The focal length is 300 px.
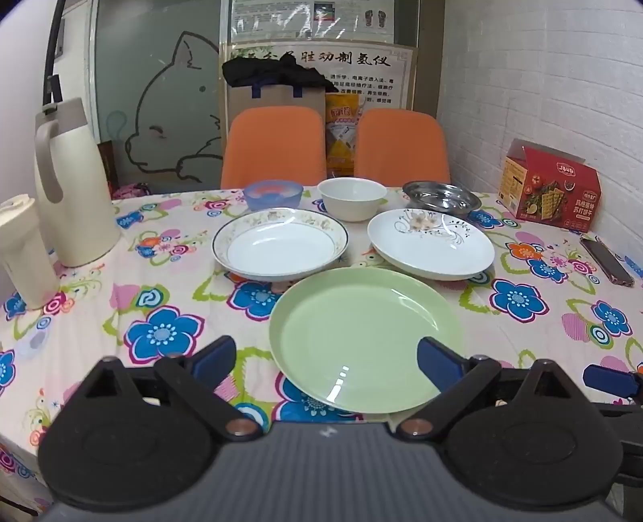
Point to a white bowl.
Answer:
(352, 198)

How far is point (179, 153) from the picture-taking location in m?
1.422

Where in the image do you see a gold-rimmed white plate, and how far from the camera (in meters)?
[281,245], 0.413 meters

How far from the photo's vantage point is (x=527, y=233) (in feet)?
1.632

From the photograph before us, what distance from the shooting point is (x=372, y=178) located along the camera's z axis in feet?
3.404

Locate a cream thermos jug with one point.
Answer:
(70, 181)

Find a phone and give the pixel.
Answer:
(607,261)

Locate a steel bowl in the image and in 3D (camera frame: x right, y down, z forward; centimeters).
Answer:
(442, 197), at (21.2, -13.3, 53.5)

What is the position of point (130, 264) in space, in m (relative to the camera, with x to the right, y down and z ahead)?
(-0.293, -0.004, 0.367)

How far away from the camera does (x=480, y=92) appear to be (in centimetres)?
94.6

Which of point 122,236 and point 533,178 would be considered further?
point 533,178

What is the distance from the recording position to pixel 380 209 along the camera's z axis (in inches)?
21.26

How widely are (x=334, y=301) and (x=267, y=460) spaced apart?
10.82 inches

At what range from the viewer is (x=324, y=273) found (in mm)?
334

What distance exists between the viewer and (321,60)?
119.9 centimetres

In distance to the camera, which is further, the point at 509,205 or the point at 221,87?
the point at 221,87

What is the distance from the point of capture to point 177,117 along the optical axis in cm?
130.8

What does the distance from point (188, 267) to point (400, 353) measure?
0.286 meters

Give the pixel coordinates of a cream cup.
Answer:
(22, 249)

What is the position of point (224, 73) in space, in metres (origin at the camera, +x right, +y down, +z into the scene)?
(-0.477, -0.858, 1.065)

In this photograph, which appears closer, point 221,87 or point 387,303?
point 387,303

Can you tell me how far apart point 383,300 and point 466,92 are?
1.192 meters

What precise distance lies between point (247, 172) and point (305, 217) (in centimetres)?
64.7
